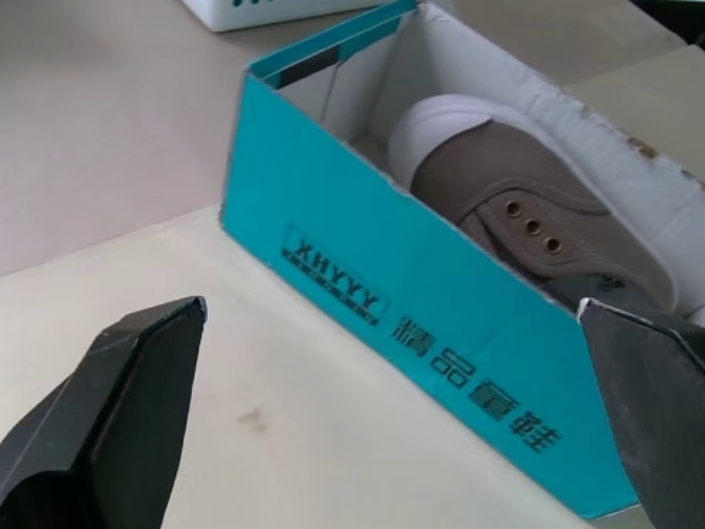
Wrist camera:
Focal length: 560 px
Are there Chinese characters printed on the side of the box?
Yes, there are.
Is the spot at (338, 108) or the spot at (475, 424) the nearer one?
The spot at (475, 424)
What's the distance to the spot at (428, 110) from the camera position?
Approximately 11.0 inches
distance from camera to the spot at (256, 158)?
Approximately 9.0 inches
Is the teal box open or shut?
The teal box is open.
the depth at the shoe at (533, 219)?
Approximately 10.0 inches
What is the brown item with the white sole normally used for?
Wearing on a foot
